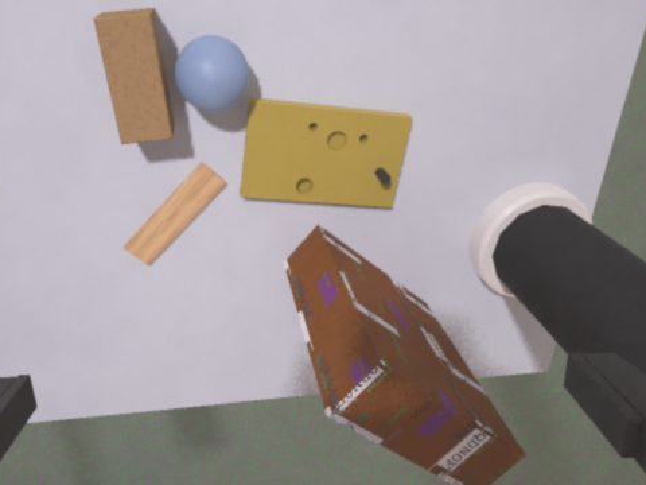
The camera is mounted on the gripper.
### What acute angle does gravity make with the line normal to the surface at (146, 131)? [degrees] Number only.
0

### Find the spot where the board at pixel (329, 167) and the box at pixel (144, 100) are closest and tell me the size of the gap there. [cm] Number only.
5

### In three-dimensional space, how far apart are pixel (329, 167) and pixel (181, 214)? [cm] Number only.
11

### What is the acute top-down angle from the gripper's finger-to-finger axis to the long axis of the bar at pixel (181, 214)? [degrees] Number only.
43

